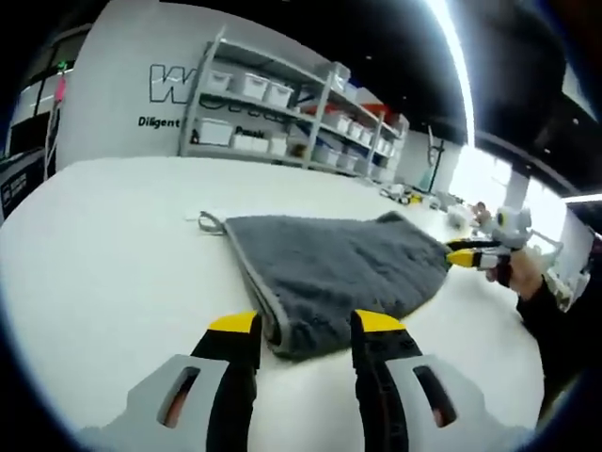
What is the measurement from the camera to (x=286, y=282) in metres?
0.141

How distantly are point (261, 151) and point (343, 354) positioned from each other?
2.501 meters

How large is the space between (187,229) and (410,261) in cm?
29.7

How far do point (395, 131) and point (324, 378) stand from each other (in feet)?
15.608

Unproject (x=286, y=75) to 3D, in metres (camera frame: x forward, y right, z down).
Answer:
(2.084, -0.238, -1.963)

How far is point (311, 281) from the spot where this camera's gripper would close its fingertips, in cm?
2.8

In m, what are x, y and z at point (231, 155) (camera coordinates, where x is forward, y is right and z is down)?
(2.390, -0.951, -0.911)

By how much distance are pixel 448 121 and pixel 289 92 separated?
14.243 feet

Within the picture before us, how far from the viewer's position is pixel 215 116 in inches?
80.18

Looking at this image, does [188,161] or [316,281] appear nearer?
[316,281]

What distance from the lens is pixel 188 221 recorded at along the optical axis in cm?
24.5

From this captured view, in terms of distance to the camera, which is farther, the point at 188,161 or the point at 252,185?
the point at 188,161

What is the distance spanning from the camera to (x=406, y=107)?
12.894 feet

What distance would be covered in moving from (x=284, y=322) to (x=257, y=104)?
2.092m

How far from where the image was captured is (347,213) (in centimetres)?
49.2

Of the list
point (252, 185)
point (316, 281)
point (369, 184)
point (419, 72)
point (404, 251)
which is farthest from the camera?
point (419, 72)

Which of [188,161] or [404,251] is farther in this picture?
[188,161]

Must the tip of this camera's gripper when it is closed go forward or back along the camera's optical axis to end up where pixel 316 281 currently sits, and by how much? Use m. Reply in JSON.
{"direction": "forward", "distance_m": 0.029}

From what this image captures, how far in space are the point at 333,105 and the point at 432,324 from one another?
12.265ft

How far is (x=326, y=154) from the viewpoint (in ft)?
9.797

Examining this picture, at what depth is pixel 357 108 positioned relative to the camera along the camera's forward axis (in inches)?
110.24

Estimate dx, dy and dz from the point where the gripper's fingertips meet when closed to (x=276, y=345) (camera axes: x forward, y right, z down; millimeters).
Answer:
(-9, -16, 29)

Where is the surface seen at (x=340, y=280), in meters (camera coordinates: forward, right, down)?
(0.168, 0.031, 0.047)

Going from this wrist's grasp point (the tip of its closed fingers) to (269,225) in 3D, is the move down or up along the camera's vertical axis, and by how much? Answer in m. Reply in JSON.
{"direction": "up", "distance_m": 0.051}

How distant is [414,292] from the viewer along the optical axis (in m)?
0.185

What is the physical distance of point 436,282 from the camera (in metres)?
0.222

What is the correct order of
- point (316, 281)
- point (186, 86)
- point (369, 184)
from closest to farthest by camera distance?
point (316, 281), point (369, 184), point (186, 86)
